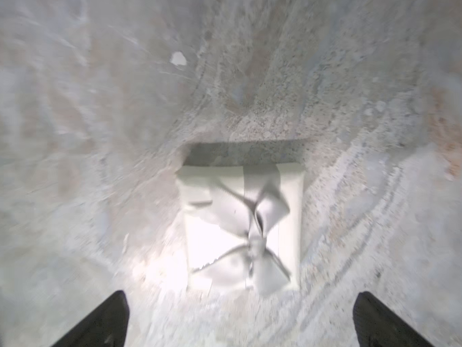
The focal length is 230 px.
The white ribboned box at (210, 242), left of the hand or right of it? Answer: left
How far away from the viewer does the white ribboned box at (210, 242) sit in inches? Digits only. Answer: 5
